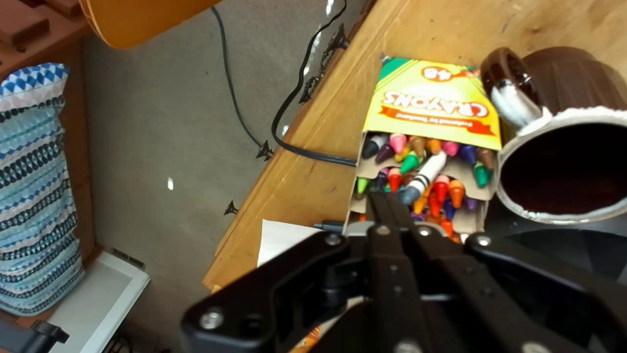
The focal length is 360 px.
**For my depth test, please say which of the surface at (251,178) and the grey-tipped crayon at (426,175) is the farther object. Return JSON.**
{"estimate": "surface at (251,178)"}

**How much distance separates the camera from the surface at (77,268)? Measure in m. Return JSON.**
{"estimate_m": 2.433}

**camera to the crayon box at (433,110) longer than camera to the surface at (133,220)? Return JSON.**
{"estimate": false}

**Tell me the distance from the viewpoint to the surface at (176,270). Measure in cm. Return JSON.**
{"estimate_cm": 273.0}

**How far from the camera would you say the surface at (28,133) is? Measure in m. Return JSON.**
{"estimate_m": 1.147}

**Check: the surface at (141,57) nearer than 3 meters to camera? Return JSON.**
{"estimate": true}

